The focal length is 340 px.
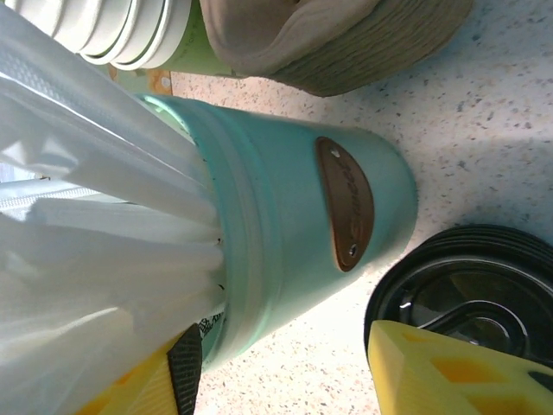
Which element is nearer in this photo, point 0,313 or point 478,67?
point 0,313

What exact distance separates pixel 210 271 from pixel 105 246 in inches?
1.21

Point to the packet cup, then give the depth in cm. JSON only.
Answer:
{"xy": [294, 234], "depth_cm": 11.2}

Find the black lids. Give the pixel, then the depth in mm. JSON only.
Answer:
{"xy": [467, 295], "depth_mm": 150}

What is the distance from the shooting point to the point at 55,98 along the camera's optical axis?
5.9 cm

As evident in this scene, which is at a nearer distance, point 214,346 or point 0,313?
point 0,313

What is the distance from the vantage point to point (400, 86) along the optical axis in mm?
207

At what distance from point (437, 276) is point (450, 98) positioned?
0.104 m

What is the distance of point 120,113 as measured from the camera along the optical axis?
0.071 m

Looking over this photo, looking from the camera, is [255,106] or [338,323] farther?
[255,106]

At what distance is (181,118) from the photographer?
98mm

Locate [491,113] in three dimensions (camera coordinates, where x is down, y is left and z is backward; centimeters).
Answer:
(-5.2, -11.4, -17.9)

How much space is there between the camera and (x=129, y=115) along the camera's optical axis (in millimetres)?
72

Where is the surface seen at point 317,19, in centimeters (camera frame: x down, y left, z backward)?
(-6.8, -1.4, -11.9)

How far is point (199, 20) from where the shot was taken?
18.7 centimetres

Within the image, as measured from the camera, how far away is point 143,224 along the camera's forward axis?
0.077 m

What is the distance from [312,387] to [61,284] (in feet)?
0.873

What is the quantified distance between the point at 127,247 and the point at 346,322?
8.43 inches

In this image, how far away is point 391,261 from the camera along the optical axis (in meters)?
0.217
